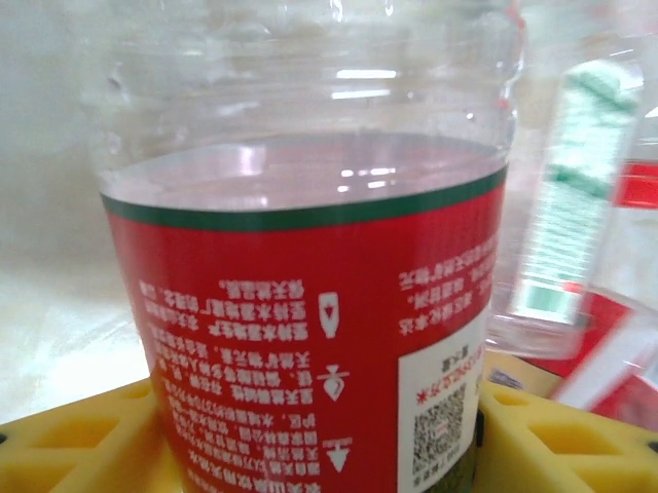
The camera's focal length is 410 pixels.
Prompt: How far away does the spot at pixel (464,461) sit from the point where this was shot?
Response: about 0.072m

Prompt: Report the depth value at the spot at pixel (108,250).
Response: about 0.126m

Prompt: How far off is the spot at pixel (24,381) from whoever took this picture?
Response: about 0.124m

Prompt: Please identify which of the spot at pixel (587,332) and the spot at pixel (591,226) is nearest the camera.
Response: the spot at pixel (591,226)

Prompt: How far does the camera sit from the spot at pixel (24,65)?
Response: about 0.108m

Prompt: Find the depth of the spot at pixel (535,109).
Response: about 0.183m

